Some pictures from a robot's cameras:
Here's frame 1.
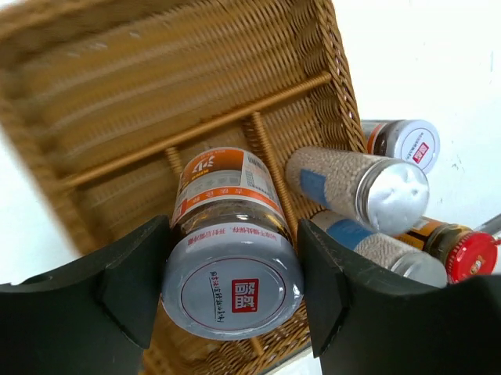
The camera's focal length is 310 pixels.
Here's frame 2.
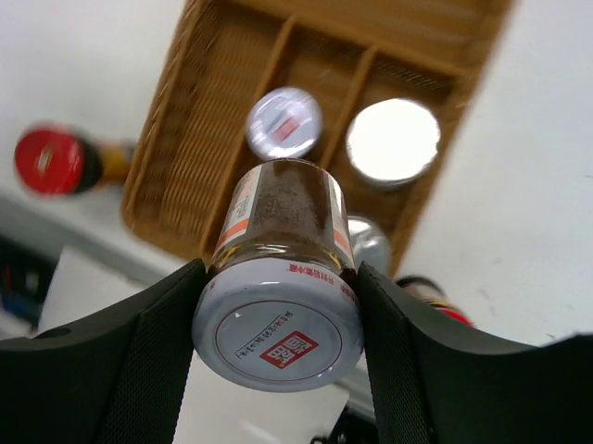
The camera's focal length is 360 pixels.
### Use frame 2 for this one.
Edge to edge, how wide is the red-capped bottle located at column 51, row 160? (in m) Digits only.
0.056

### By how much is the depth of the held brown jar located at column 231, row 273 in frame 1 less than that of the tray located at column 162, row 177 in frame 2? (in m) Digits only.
0.300

